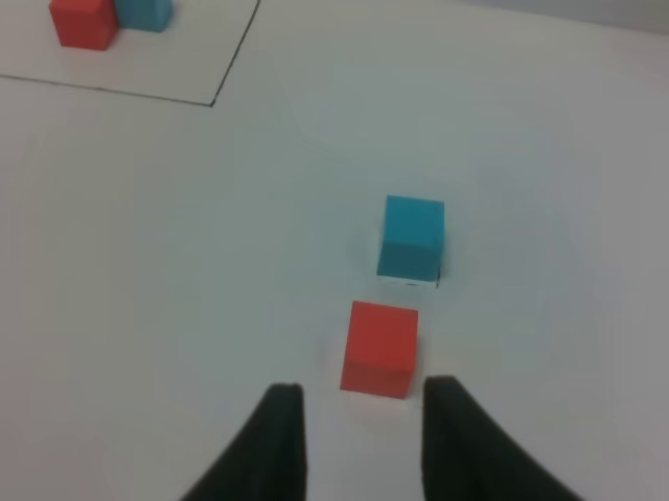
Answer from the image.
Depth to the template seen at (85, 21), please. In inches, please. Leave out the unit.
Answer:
20.7
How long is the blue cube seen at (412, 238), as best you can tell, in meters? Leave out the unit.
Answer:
0.055
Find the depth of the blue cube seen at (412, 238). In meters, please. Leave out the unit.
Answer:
0.401
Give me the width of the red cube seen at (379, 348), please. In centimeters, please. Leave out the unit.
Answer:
3.9
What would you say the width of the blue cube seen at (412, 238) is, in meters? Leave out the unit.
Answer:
0.039
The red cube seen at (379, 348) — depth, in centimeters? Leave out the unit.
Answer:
34.6
